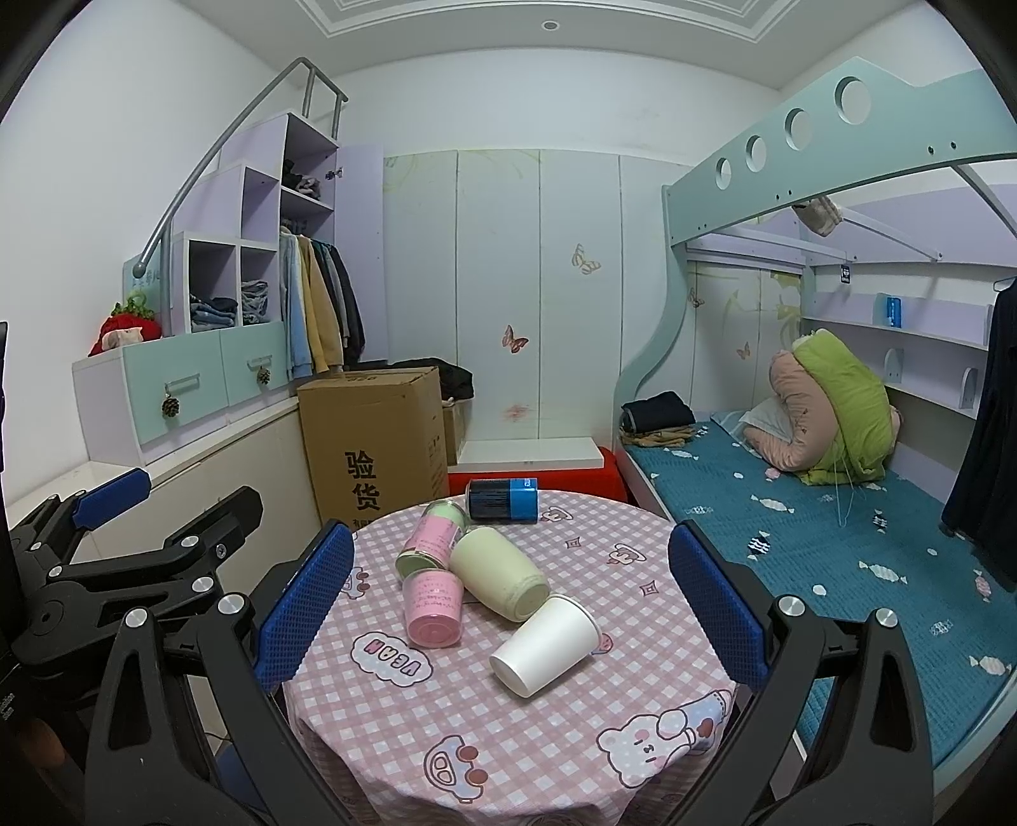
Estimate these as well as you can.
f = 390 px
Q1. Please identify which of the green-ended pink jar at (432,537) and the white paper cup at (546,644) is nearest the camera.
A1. white paper cup

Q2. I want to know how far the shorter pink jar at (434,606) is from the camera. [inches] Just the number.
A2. 13.7

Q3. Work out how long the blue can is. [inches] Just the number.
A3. 4.3

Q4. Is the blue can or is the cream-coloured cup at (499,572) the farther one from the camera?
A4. blue can

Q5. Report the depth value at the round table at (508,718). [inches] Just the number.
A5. 10.4

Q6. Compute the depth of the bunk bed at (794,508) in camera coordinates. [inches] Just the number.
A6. 39.9

